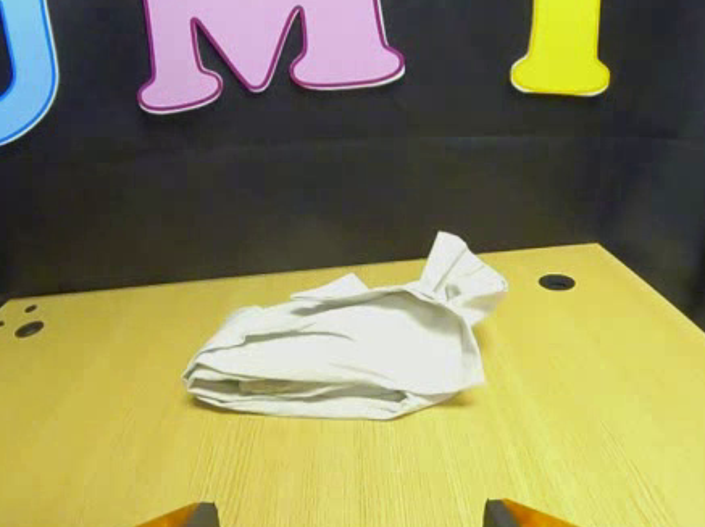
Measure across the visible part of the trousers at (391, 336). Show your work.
Real size ≈ 35.6 cm
Edges: (207, 405), (502, 295)
Size in the image = √((502 - 207)² + (405 - 295)²) = 315 px
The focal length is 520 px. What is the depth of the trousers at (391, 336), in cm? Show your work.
Distance = focal length × real size / size in the image = 520 × 35.6 / 315 = 58.8 cm
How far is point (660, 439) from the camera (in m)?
0.41
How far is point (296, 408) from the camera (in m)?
0.53
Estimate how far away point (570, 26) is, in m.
0.61
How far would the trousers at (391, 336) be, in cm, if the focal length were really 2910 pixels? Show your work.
Distance = focal length × real size / size in the image = 2910 × 35.6 / 315 = 328.9 cm
